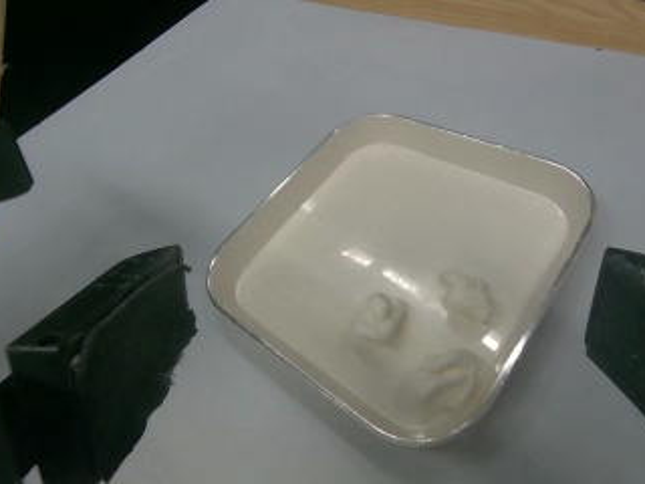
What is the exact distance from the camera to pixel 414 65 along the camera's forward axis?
0.318 meters

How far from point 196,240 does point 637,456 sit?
0.775 ft

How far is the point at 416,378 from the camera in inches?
7.16

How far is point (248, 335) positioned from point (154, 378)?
149 mm

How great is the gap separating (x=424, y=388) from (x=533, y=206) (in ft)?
0.352

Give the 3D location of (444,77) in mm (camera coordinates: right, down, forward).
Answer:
(85, -114, 299)

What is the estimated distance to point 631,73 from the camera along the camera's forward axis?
25.2 cm

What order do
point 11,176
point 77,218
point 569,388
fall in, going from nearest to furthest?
point 11,176 → point 569,388 → point 77,218

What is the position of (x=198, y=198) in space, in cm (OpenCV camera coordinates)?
(-8.2, -2.9, 29.5)

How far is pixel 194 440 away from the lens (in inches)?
7.72

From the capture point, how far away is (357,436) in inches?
6.98

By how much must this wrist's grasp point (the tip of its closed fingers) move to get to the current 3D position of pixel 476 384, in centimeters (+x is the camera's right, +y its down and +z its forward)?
(4.7, 5.0, 5.9)

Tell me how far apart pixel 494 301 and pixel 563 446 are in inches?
2.43

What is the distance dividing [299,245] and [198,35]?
1.031 feet

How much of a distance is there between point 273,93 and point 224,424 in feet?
0.812

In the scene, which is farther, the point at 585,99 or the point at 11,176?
the point at 585,99

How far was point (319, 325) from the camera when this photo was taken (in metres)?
0.211

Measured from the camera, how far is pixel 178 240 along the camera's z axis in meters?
0.276

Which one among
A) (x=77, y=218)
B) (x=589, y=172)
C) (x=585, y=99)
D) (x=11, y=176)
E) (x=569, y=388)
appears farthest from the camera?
(x=77, y=218)

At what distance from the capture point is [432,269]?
21.1cm

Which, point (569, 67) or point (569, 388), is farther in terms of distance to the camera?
point (569, 67)

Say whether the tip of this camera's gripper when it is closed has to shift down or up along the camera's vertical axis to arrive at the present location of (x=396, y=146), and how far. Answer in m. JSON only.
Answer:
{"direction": "up", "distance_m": 0.065}

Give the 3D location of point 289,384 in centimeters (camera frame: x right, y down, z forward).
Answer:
(-1.5, 6.4, 19.9)

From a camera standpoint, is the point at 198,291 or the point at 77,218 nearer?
the point at 198,291

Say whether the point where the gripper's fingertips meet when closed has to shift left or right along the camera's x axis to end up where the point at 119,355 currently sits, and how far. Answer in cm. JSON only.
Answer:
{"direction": "left", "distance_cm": 4.4}

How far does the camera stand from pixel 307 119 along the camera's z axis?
313 millimetres

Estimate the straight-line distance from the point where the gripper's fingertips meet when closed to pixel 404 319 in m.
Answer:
0.095
